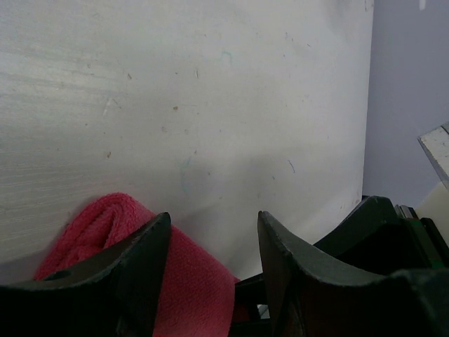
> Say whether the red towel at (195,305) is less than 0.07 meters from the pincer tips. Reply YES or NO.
YES
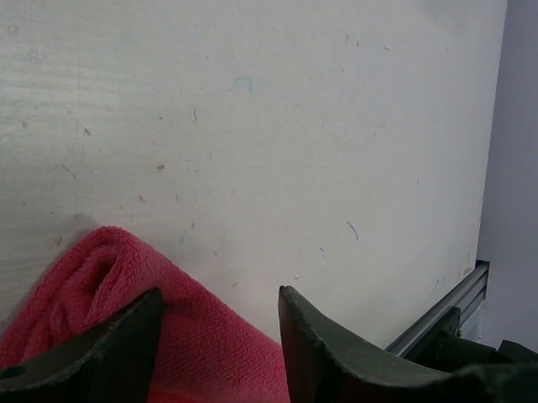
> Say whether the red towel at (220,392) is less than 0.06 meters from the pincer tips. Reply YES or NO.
YES
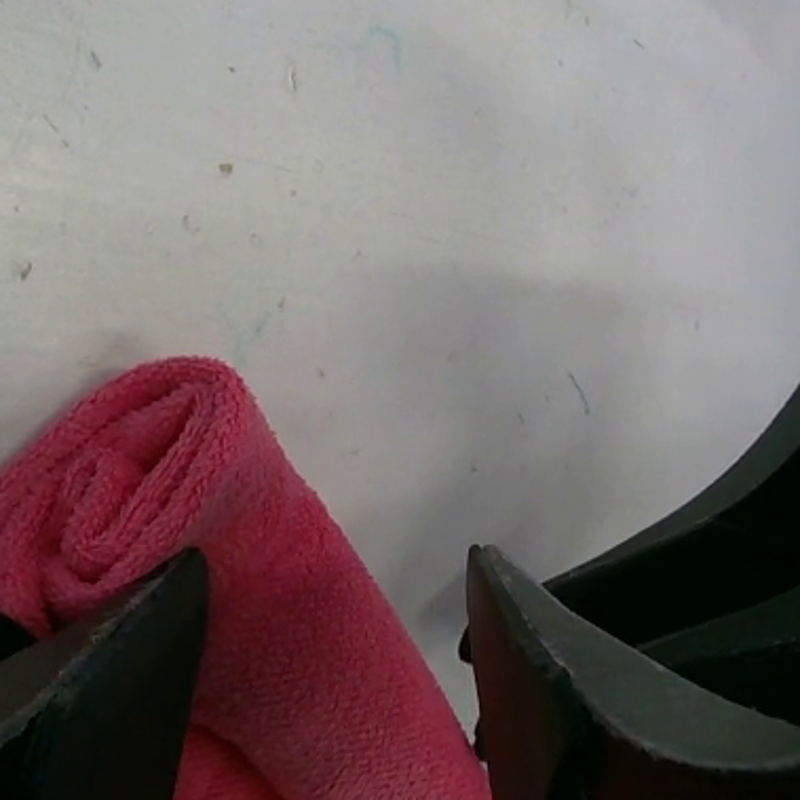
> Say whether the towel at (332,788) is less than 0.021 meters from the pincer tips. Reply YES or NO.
NO
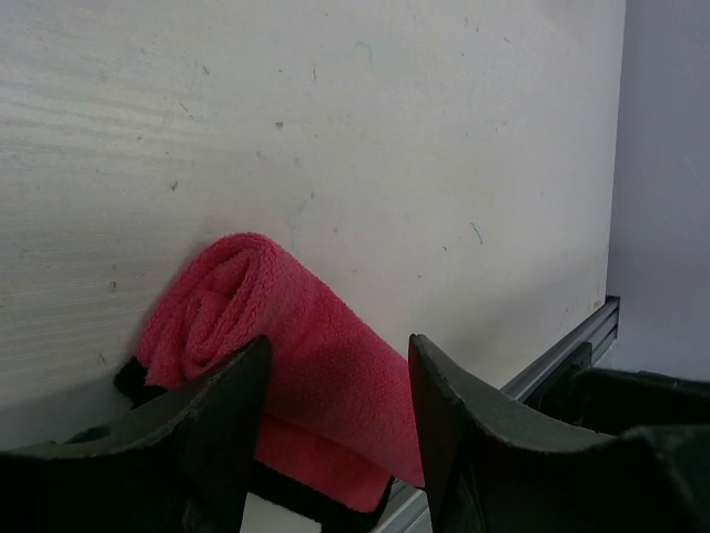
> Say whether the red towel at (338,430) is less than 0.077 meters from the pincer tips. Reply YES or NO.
YES
